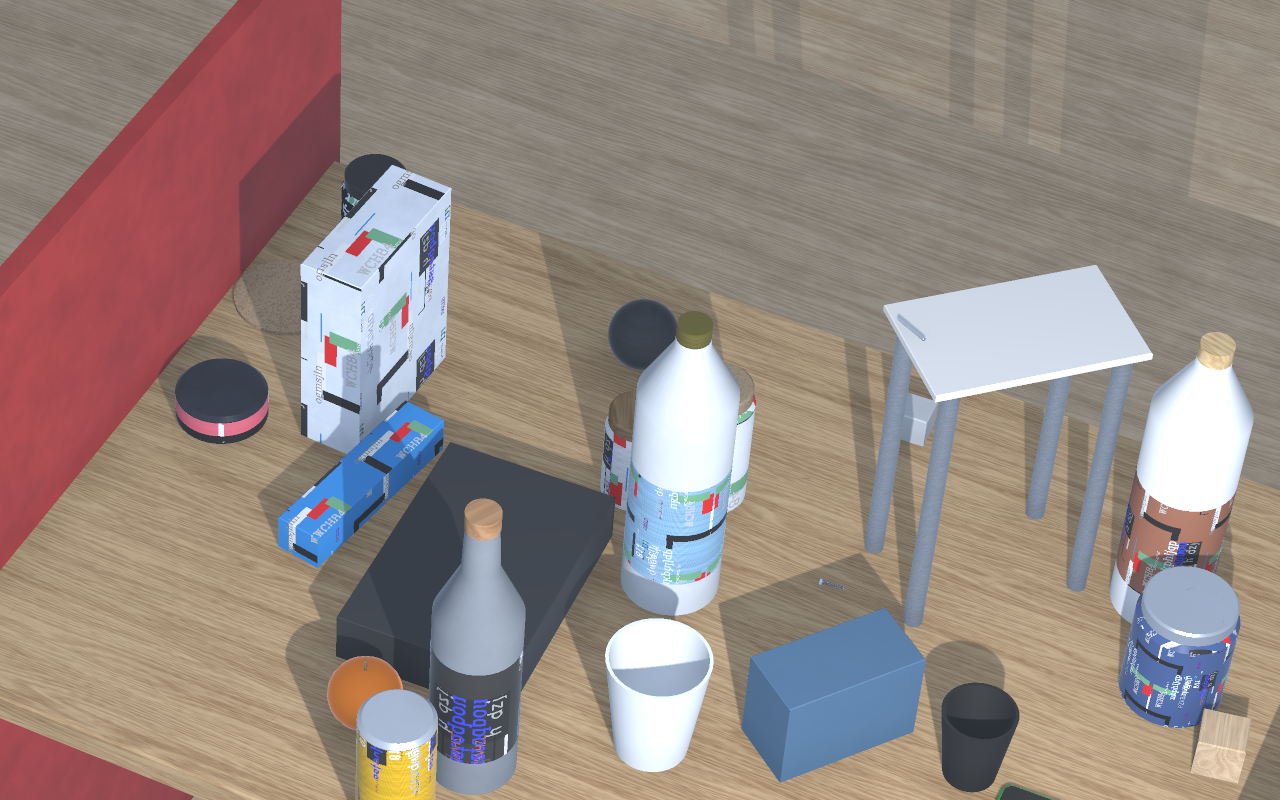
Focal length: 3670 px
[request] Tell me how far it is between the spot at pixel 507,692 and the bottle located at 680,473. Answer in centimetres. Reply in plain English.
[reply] The bottle located at 680,473 lies at a distance from the spot at pixel 507,692 of about 25 cm.
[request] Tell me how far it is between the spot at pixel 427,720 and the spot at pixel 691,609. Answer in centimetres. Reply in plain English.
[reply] The spot at pixel 691,609 lies at a distance from the spot at pixel 427,720 of about 35 cm.
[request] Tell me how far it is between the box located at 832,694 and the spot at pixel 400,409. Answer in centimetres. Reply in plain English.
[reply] The spot at pixel 400,409 lies at a distance from the box located at 832,694 of about 53 cm.
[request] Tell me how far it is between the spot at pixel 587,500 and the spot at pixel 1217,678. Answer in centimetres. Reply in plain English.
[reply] The spot at pixel 1217,678 lies at a distance from the spot at pixel 587,500 of about 57 cm.
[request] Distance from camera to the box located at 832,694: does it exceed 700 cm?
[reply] No
